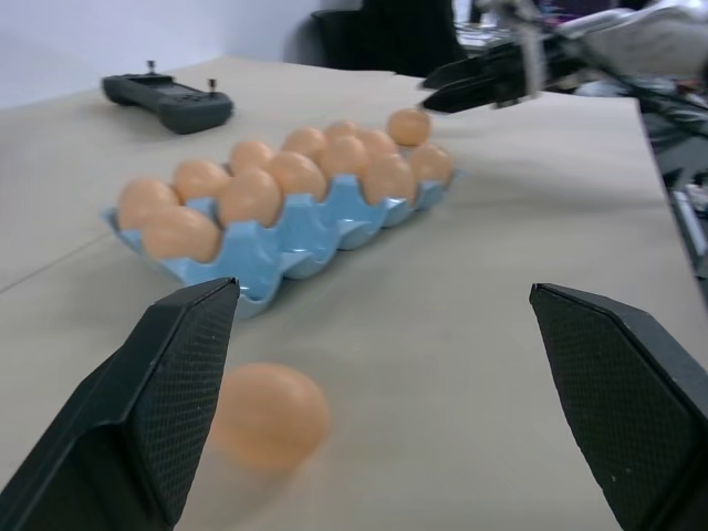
Query: Identify the one closer to the camera: the spot at pixel <445, 173> or the spot at pixel <136, 416>.
1. the spot at pixel <445, 173>
2. the spot at pixel <136, 416>
Result: 2
Query: Can you see whether the spot at pixel <695, 407> or the spot at pixel <166, 227> is farther from the camera?
1. the spot at pixel <166, 227>
2. the spot at pixel <695, 407>
Result: 1
Query: Distance of the spot at pixel <656, 426> from the lens?
1. 2.4 in
2. 1.1 in
3. 5.3 in
4. 0.5 in
Result: 1
